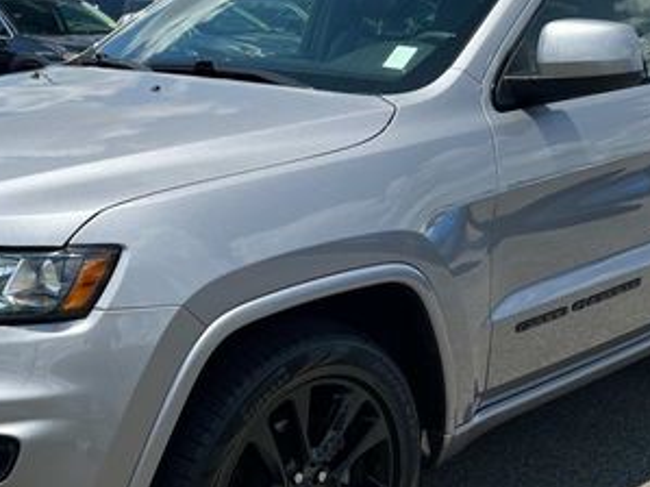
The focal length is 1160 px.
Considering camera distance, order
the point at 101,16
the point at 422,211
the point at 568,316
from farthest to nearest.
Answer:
the point at 101,16, the point at 568,316, the point at 422,211

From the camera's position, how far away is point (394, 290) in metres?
2.84

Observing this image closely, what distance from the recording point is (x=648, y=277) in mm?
3696

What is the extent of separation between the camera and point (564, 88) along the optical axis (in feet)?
10.6

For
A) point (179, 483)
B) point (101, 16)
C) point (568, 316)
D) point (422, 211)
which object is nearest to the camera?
point (179, 483)

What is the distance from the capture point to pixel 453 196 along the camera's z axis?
9.55 ft

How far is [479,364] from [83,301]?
1.24 metres

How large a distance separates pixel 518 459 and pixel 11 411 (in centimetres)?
227

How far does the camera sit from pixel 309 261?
8.40ft

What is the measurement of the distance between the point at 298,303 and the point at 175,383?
0.36m

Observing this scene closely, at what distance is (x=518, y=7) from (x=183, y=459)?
1.63m

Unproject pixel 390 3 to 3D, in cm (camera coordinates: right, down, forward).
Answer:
(19, -72, 347)

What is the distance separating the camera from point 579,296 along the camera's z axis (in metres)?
3.39

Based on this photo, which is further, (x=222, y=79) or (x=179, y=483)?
(x=222, y=79)

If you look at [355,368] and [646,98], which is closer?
[355,368]

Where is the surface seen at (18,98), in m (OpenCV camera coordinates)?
(-0.86, -0.41, 3.21)

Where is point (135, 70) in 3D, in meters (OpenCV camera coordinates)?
(-0.59, -0.54, 3.59)

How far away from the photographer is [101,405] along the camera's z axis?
2237 millimetres

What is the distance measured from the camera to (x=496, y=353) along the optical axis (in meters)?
3.13

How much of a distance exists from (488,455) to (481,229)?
1.33 m

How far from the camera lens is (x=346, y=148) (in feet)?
8.98

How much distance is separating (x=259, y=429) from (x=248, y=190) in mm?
529

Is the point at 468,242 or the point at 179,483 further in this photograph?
the point at 468,242
